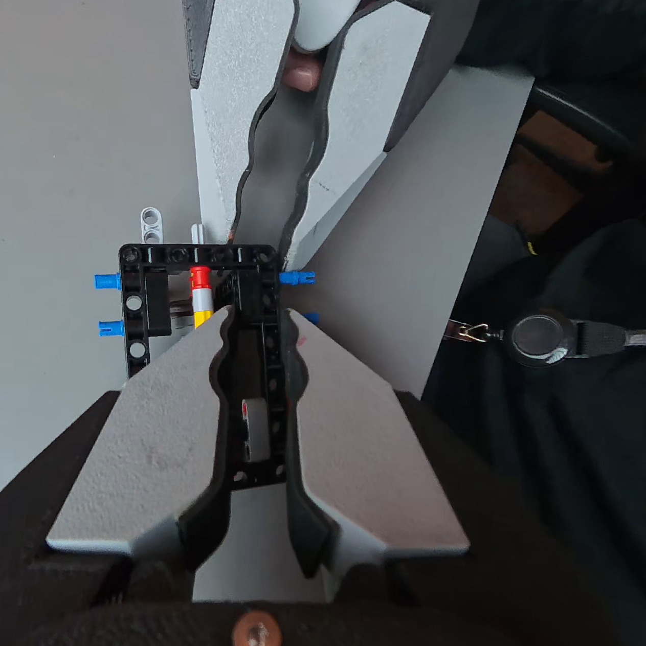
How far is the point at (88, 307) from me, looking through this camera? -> Around 15.9cm.
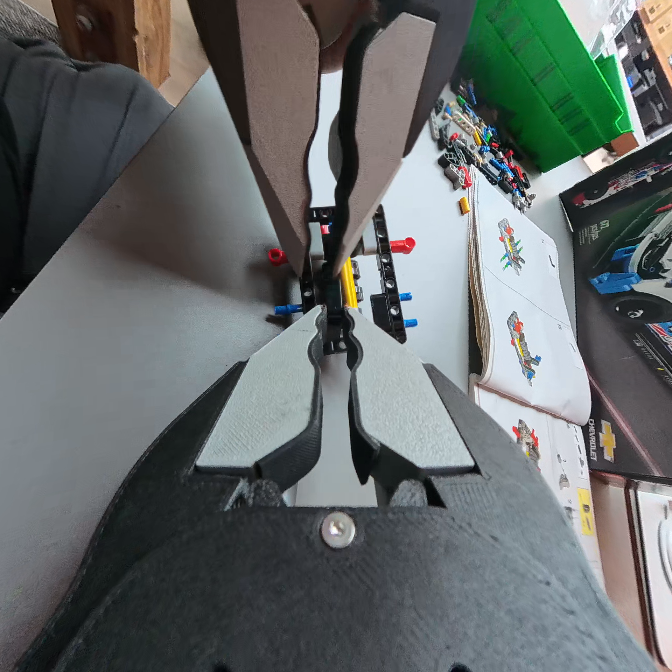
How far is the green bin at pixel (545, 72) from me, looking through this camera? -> Around 35.0cm.
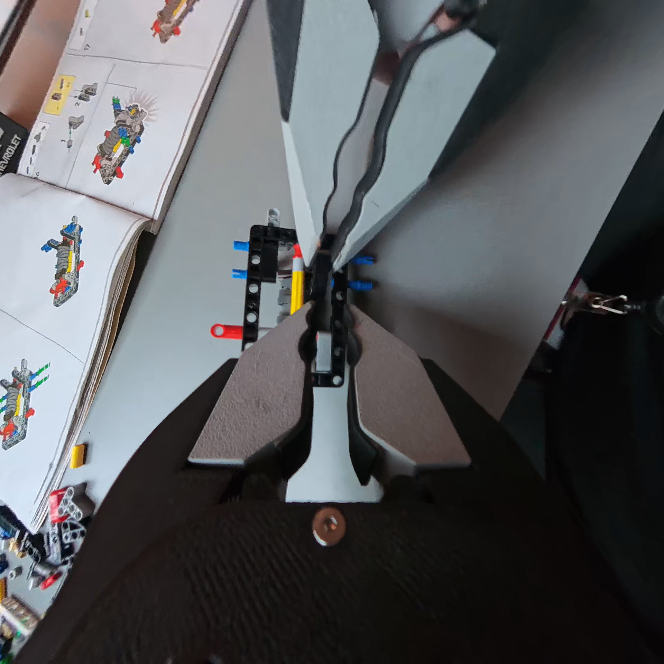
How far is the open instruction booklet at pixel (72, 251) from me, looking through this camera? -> Around 23.7cm.
